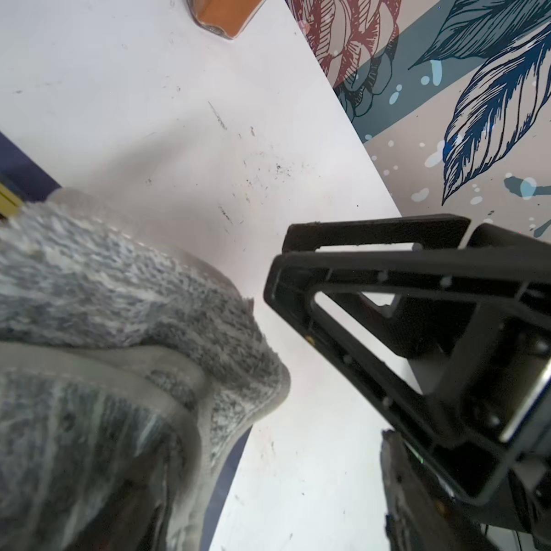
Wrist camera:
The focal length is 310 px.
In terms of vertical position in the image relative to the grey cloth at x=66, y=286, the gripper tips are further down.
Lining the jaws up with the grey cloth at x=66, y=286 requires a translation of 6.4 centimeters left and 4.2 centimeters up.
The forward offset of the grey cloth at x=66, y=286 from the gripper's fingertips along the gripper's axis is 1.9 centimeters.
